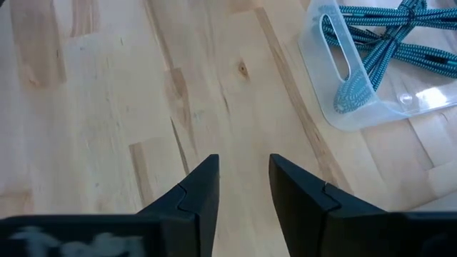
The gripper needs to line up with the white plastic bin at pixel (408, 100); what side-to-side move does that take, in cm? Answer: About 17.8 cm to the right, I think.
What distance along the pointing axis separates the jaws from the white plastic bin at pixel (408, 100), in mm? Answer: 139 mm more.
